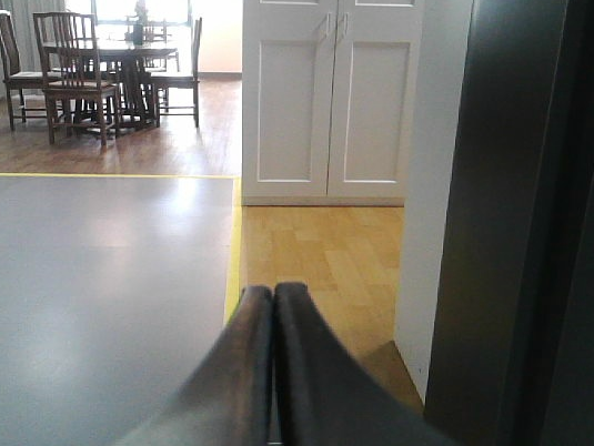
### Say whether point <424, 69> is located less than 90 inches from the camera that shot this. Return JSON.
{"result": true}

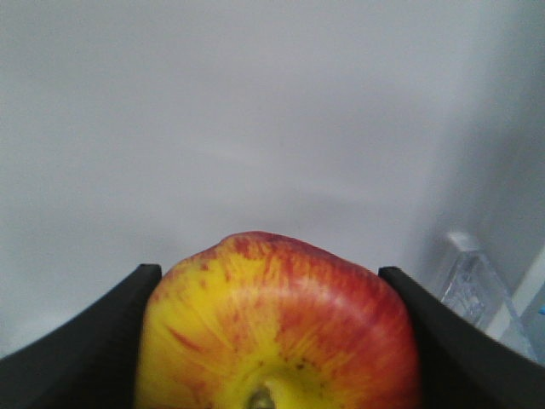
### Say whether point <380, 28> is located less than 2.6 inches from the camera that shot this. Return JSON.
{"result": false}

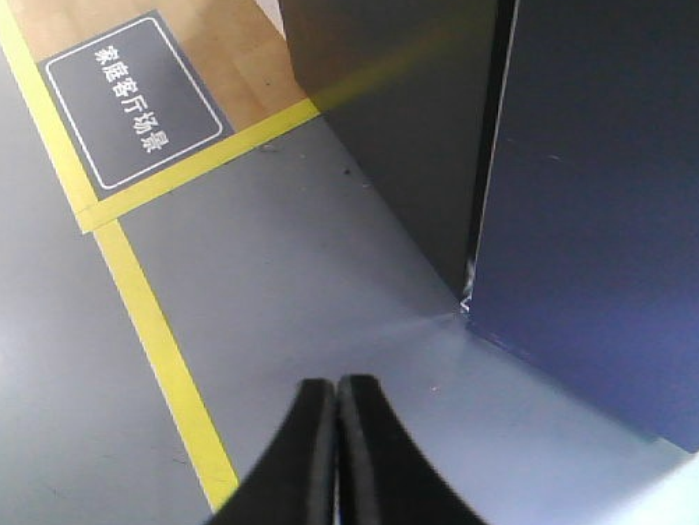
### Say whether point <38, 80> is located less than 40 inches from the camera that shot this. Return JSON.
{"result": false}

